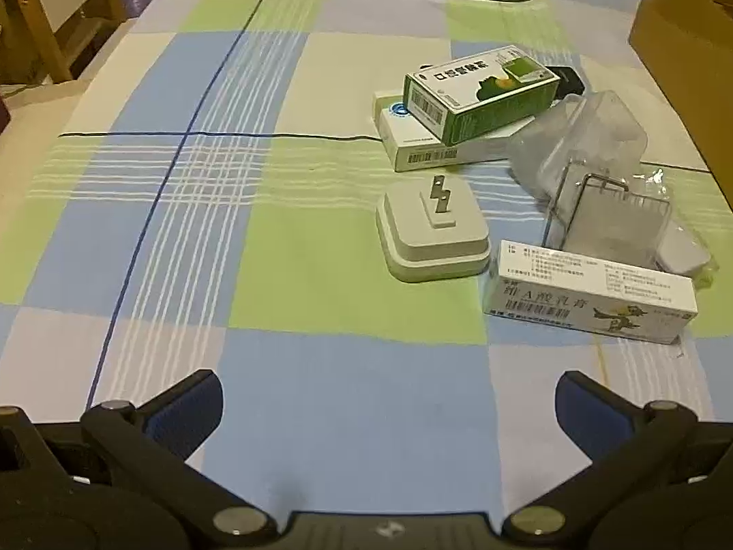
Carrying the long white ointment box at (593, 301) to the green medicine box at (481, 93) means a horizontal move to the left in the frame.
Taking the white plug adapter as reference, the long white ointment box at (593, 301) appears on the right side in the photo.
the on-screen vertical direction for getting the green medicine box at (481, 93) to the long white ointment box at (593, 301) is down
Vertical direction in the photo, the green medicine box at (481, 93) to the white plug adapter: down.
